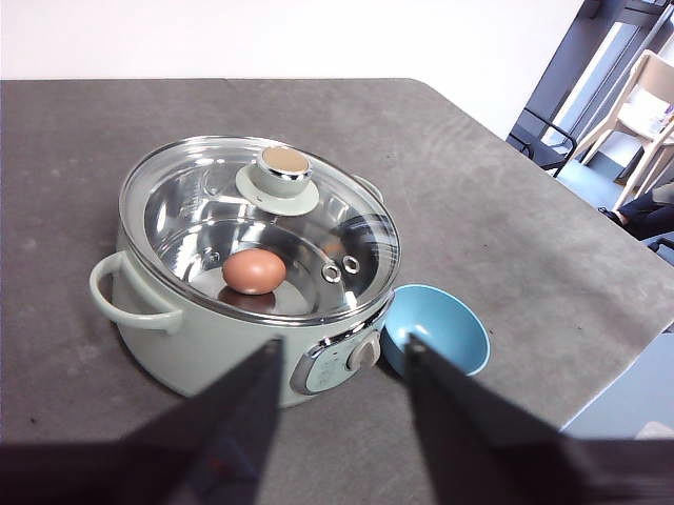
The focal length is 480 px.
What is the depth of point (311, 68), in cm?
100.2
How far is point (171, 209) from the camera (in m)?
0.435
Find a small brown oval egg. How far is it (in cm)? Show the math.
Location: (254, 269)
Opposite edges: (222, 271), (285, 271)
Span in the image = 285 - 222 = 63 px
True span: about 6.2 cm
Depth = focal length * true span / span in the image = 480 * 6.2 / 63 = 47.2 cm
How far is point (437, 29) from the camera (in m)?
1.150
